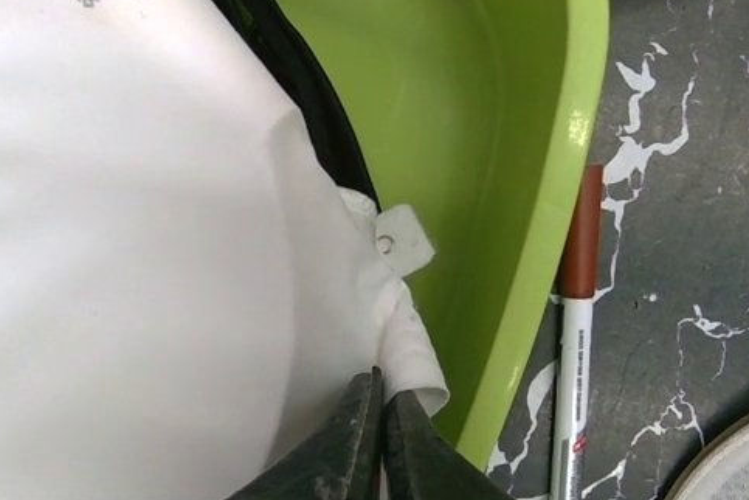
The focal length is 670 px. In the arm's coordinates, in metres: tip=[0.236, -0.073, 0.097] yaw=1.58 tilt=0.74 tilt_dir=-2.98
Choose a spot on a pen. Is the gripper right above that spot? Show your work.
Pen: pixel (579, 264)
Going straight down, the gripper lands at: (419, 333)
Offset right in the picture ≈ 0.051 m
Offset up in the picture ≈ 0.024 m
Picture right, in the arm's axes = (cos(yaw), sin(yaw)) = (cos(1.58), sin(1.58)) = (-0.009, 1.000)
Picture up, in the arm's axes = (-sin(yaw), cos(yaw)) = (-1.000, -0.009)
Move = offset right × picture right + offset up × picture up = 0.051 × (-0.009, 1.000) + 0.024 × (-1.000, -0.009) = (-0.024, 0.051) m
Target = tip + move = (0.236, -0.073) + (-0.024, 0.051) = (0.212, -0.022) m
Distance to move = √((-0.024)² + 0.051²) = 0.056 m
Lined up (within 0.02 m)? 0.056 ≥ 0.02, so no
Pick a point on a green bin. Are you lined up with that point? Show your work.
Green bin: pixel (450, 20)
Going straight down, the gripper lands at: (419, 333)
Offset right in the picture ≈ 0.010 m
Offset up in the picture ≈ 0.098 m
Picture right, in the arm's axes = (cos(yaw), sin(yaw)) = (cos(1.58), sin(1.58)) = (-0.009, 1.000)
Picture up, in the arm's axes = (-sin(yaw), cos(yaw)) = (-1.000, -0.009)
Move = offset right × picture right + offset up × picture up = 0.010 × (-0.009, 1.000) + 0.098 × (-1.000, -0.009) = (-0.098, 0.009) m
Target = tip + move = (0.236, -0.073) + (-0.098, 0.009) = (0.138, -0.064) m
Distance to move = √((-0.098)² + 0.009²) = 0.098 m
Lined up (within 0.02 m)? 0.098 ≥ 0.02, so no
